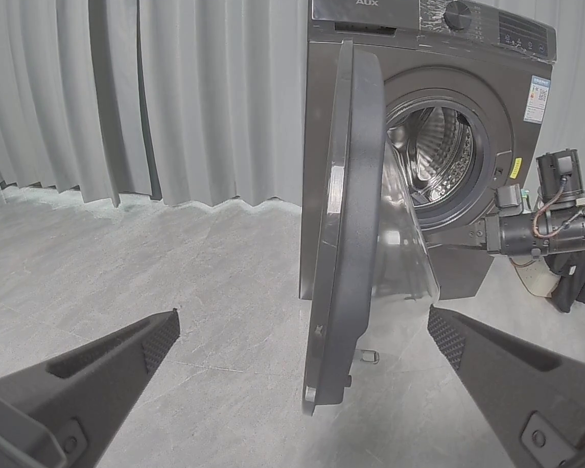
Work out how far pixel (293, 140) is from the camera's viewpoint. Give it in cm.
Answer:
roughly 109.0 cm
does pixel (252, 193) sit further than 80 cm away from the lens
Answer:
yes
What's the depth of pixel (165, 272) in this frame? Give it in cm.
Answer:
roughly 92.4 cm
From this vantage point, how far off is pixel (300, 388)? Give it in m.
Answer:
roughly 0.620 m
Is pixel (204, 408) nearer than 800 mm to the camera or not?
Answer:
yes
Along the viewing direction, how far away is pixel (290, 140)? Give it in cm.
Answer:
roughly 109.1 cm
